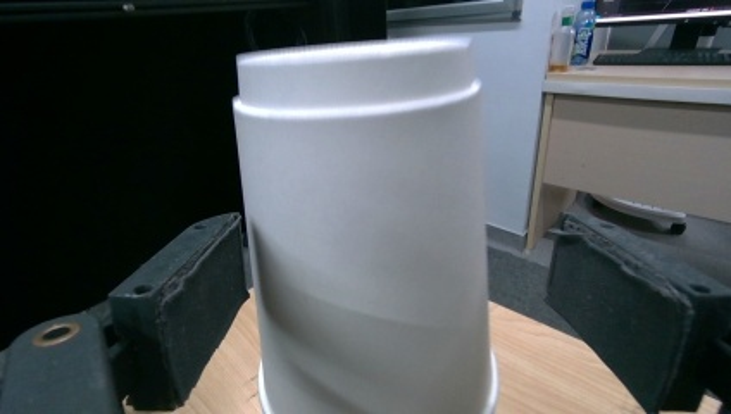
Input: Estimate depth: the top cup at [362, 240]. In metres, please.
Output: 0.092 m
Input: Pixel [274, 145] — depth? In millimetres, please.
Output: 92 mm
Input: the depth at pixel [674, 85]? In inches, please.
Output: 43.3 in
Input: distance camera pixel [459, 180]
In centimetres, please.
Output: 9.6 cm
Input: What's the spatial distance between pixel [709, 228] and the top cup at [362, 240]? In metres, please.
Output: 2.189 m
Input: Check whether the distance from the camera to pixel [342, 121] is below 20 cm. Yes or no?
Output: yes
